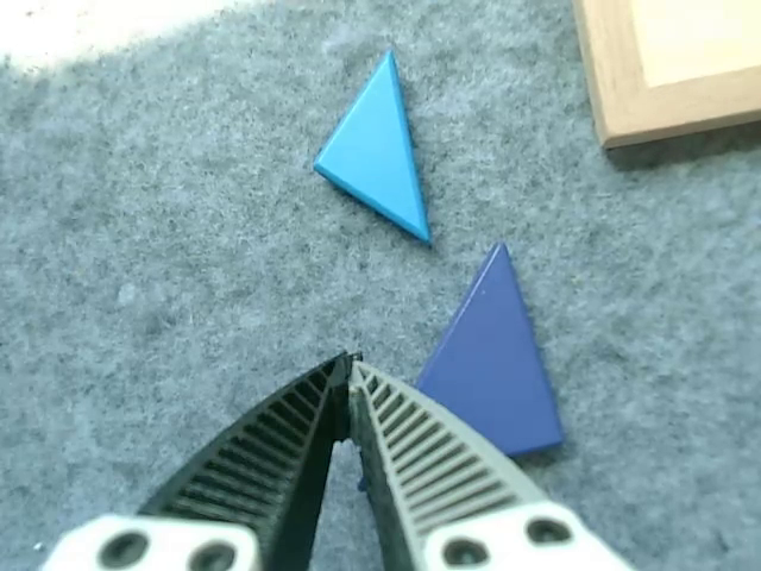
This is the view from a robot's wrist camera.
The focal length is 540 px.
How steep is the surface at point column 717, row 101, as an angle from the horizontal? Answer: About 24 degrees
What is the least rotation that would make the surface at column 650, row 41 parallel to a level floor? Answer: About 23 degrees
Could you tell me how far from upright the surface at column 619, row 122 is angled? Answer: About 88 degrees
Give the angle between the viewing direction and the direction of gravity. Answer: About 12 degrees
